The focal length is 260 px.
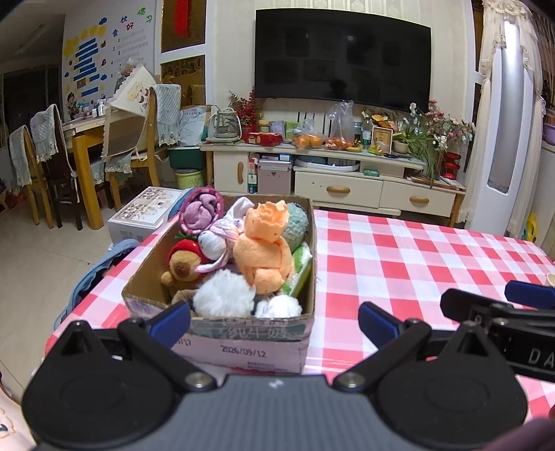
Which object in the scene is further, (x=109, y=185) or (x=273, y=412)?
(x=109, y=185)

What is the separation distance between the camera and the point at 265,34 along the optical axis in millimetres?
1254

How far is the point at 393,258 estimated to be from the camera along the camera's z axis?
0.469 meters

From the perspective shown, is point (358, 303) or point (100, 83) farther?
point (100, 83)

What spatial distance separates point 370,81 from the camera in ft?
4.268

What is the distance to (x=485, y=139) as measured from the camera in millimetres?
1064

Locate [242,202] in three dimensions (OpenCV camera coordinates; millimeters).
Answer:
(-47, -57, 356)

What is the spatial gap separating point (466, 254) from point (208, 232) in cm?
55.0

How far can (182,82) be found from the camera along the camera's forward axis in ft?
5.227

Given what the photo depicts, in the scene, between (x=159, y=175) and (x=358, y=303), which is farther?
(x=159, y=175)

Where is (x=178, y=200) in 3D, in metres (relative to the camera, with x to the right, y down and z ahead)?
(-0.267, -0.118, 0.669)

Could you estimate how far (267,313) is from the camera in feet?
0.868

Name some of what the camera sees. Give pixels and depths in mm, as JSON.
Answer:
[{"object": "white patterned box", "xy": [145, 212], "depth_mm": 637}, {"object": "orange towel doll", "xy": [263, 250], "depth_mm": 289}, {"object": "purple rolled cloth", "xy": [201, 210], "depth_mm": 329}, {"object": "brown bear", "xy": [182, 267], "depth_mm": 313}, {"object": "green knitted ball", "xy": [296, 220], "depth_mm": 352}, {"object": "white fluffy ball", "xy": [223, 293], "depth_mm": 252}]

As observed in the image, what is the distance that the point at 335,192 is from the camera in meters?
1.461

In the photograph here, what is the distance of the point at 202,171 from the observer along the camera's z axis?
1643mm

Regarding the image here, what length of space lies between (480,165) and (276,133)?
4.250ft

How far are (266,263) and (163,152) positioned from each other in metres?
1.602

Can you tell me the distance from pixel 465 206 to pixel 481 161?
318mm
